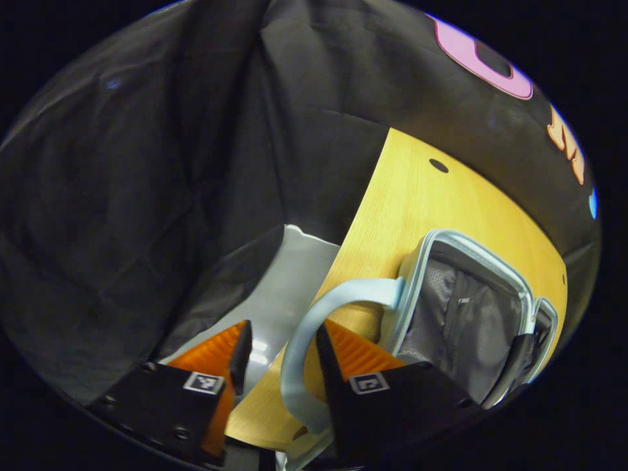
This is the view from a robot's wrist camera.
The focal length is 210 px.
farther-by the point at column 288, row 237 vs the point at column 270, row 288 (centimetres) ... 14.7
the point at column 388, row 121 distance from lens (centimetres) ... 45.9
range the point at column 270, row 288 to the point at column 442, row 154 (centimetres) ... 77.0
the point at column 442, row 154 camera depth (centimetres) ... 45.5
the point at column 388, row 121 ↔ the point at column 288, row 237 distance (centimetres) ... 65.3
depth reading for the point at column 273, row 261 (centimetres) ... 82.6
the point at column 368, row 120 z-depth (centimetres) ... 47.8
